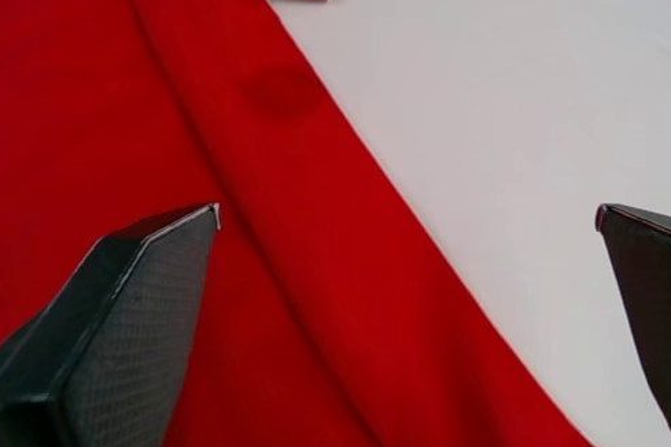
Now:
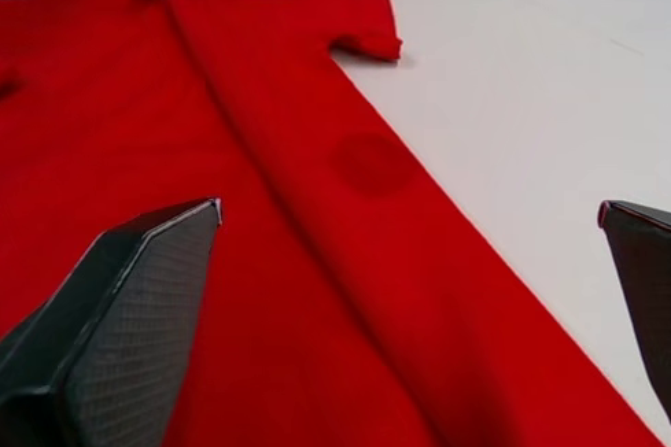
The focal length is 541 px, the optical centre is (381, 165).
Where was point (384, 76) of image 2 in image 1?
[312, 12]
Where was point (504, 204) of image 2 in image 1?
[405, 132]
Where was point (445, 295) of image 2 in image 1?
[331, 209]
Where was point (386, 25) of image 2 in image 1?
out of view
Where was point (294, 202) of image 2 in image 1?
[204, 126]
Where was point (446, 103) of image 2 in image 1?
[368, 38]
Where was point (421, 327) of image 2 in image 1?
[304, 235]
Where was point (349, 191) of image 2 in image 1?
[257, 117]
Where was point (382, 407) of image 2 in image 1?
[259, 303]
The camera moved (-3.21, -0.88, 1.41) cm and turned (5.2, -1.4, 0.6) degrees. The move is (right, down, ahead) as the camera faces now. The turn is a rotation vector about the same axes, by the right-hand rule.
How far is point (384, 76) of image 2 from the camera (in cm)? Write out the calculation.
In image 1: (312, 12)
Lens distortion: small
Without the rotation = (312, 12) rotated by (-5.2, 1.4, -0.6) degrees = (325, 65)
Parallax in x = 325 - 384 = -59 px
Pixels from centre = 325 - 381 = -56 px
Depth = (focal length * move right - pixels from centre * move ahead) / parallax = (541 * (-3.21) - (-56) * 1.41) / (-59) = (-1736.61 - (-78.96)) / (-59) = -1657.65 / (-59) = 28.1 cm
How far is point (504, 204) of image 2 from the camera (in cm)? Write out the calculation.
In image 1: (405, 132)
Lens distortion: small
Without the rotation = (405, 132) rotated by (-5.2, 1.4, -0.6) degrees = (418, 181)
Parallax in x = 418 - 504 = -86 px
Pixels from centre = 418 - 381 = 37 px
Depth = (focal length * move right - pixels from centre * move ahead) / parallax = (541 * (-3.21) - 37 * 1.41) / (-86) = (-1736.61 - 52.17) / (-86) = -1788.78 / (-86) = 20.8 cm
